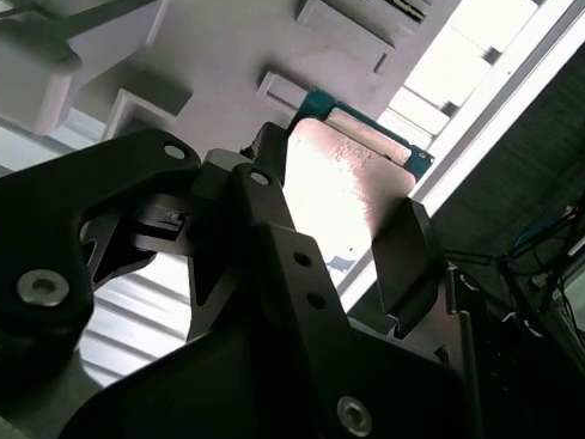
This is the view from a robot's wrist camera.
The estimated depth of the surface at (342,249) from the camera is 16.3 centimetres.
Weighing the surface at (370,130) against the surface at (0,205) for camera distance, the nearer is the surface at (0,205).
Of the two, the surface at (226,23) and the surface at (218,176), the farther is the surface at (226,23).
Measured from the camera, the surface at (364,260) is 36.4 centimetres away.
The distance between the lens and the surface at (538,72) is 28.3 centimetres.
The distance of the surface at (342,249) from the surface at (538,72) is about 20.6 centimetres.
